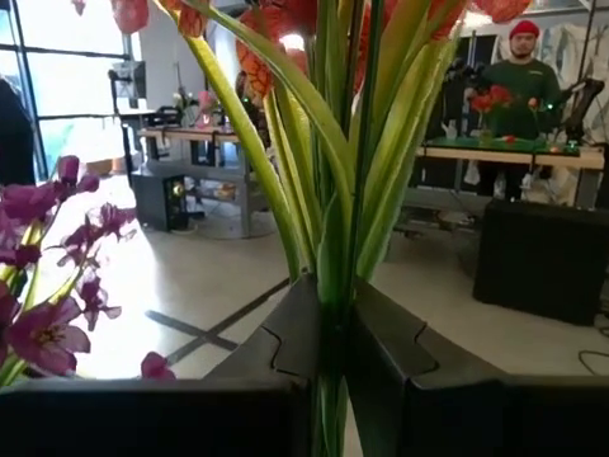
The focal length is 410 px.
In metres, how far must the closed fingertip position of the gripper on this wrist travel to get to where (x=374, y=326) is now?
0.033

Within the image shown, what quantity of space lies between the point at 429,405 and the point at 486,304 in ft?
9.040

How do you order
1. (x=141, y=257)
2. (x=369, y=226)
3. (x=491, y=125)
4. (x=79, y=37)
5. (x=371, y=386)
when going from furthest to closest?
1. (x=79, y=37)
2. (x=141, y=257)
3. (x=491, y=125)
4. (x=369, y=226)
5. (x=371, y=386)

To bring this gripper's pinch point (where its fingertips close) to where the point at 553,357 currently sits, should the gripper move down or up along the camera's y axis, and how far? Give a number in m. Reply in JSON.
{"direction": "down", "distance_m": 0.623}

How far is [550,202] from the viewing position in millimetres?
2553

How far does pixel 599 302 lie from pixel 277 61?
2.741 m

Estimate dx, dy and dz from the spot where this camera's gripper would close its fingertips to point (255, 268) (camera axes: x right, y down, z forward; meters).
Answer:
(-0.364, 0.270, 2.886)

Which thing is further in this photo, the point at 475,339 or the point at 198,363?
the point at 475,339

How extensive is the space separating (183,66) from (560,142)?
10.866 ft

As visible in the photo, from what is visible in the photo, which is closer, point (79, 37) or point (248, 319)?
point (248, 319)

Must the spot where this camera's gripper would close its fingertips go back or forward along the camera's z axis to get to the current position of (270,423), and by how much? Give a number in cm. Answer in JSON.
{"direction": "back", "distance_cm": 7.5}

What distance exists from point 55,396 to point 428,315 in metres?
2.542

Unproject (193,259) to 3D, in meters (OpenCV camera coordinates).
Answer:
(-0.843, 0.235, 3.125)

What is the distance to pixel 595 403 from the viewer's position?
0.115ft

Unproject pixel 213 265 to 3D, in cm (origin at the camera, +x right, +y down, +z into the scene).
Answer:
(-66.1, 27.1, 300.2)

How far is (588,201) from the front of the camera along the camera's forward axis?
233.8 cm

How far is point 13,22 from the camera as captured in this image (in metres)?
4.082

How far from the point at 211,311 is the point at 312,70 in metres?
2.398

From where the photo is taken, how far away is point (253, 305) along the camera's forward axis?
247.1 centimetres

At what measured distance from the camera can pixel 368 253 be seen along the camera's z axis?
10.0 centimetres

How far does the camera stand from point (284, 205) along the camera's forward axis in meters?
0.105

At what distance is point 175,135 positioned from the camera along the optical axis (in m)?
3.679

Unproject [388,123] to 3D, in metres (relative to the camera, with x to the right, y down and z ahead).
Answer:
(0.019, -0.024, 0.096)

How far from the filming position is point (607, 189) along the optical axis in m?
2.482

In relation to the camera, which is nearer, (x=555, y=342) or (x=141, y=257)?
(x=555, y=342)

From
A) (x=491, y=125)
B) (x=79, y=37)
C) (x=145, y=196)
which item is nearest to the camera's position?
(x=491, y=125)

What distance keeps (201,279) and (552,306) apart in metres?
2.158
